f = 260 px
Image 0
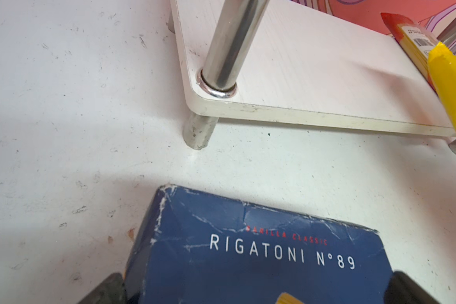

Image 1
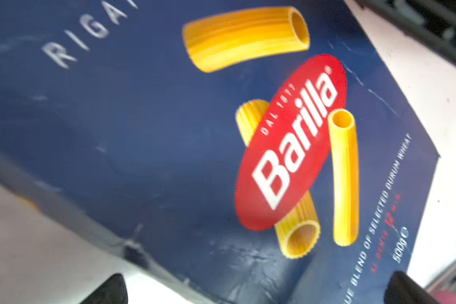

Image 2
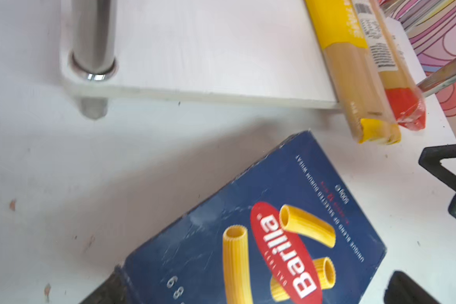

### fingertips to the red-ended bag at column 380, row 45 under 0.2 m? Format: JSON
{"answer": false}

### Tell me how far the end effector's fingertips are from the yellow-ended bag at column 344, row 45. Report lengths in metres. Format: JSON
{"answer_m": 0.320}

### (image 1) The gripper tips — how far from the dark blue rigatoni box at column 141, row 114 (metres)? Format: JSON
{"answer_m": 0.069}

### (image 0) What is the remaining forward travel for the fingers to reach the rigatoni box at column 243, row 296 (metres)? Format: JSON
{"answer_m": 0.012}

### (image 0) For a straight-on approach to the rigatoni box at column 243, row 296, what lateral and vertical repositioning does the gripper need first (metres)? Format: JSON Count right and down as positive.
{"right_m": -0.004, "down_m": 0.020}

